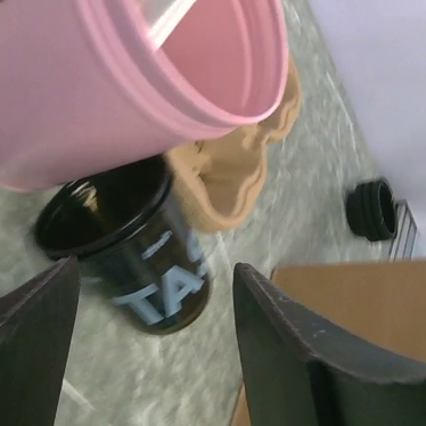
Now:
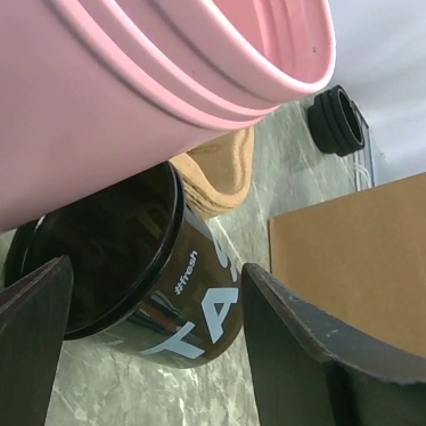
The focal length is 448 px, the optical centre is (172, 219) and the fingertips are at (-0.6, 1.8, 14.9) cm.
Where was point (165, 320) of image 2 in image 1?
[131, 276]
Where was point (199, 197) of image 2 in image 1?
[197, 209]
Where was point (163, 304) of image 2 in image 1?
[131, 262]
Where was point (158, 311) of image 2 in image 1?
[128, 265]
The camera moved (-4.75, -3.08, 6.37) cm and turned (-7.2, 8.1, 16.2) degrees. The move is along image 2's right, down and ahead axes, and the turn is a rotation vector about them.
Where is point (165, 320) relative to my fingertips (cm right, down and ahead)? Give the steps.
Match in image 1: (131, 276)
Lens distortion: small
Corrected for the turn = (131, 276) rotated by (7.2, -8.1, -16.2) degrees = (77, 239)
Parallax in x = 77 - 165 = -88 px
Pixels from centre = 77 - 172 = -95 px
Depth = (focal length × move right - pixels from centre × move ahead) / parallax = (448 × (-4.75) - (-95) × 6.37) / (-88) = (-2128 - (-605.15)) / (-88) = -1522.85 / (-88) = 17.3 cm
Right of the camera = (x - centre x) × depth / focal length = (165 - 172) × 17.3 / 448 = -0.3 cm
Down from the camera = (y - centre y) × depth / focal length = (320 - 219) × 17.3 / 448 = 3.9 cm
From the fingertips = (right, down, depth) - fingertips = (-0.3, 3.9, 17.3) - (-0.6, 1.8, 14.9) = (0.3, 2.1, 2.4) cm
Between the fingers? no
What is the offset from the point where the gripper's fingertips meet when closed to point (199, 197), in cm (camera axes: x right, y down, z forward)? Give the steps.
Match in image 1: (197, 209)
Lens distortion: small
Corrected for the turn = (197, 209) rotated by (7.2, -8.1, -16.2) degrees = (122, 155)
Parallax in x = 122 - 199 = -77 px
Pixels from centre = 122 - 172 = -50 px
Depth = (focal length × move right - pixels from centre × move ahead) / parallax = (448 × (-4.75) - (-50) × 6.37) / (-77) = (-2128 - (-318.5)) / (-77) = -1809.5 / (-77) = 23.5 cm
Right of the camera = (x - centre x) × depth / focal length = (199 - 172) × 23.5 / 448 = 1.4 cm
Down from the camera = (y - centre y) × depth / focal length = (197 - 219) × 23.5 / 448 = -1.2 cm
From the fingertips = (right, down, depth) - fingertips = (1.4, -1.2, 23.5) - (-0.6, 1.8, 14.9) = (2.0, -3.0, 8.6) cm
Between the fingers? no
